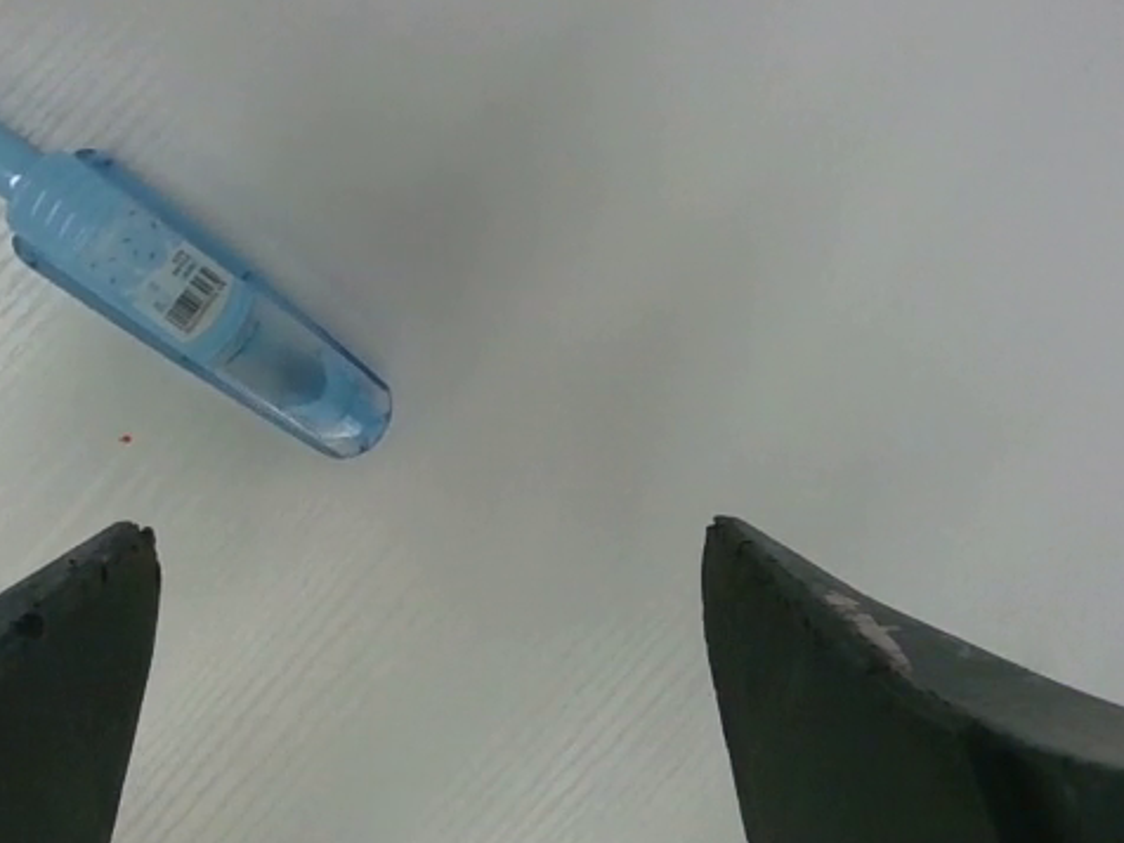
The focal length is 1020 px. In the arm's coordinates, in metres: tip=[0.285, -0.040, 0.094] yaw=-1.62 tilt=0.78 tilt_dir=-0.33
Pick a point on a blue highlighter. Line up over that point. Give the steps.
Blue highlighter: pixel (109, 242)
Where the gripper would land: (339, 454)
Offset right in the image: about -0.045 m
Offset up in the image: about 0.045 m
Image right, in the arm's axes = (cos(yaw), sin(yaw)) = (cos(-1.62), sin(-1.62)) = (-0.049, -0.999)
Image up, in the arm's axes = (-sin(yaw), cos(yaw)) = (0.999, -0.049)
Move = offset right * image right + offset up * image up = -0.045 * (-0.049, -0.999) + 0.045 * (0.999, -0.049) = (0.047, 0.043) m
New position = tip + move = (0.285, -0.040) + (0.047, 0.043) = (0.332, 0.003) m
Length of the move = sqrt(0.047^2 + 0.043^2) = 0.064 m
Lined up already (within 0.02 m)? 0.064 >= 0.02, so no
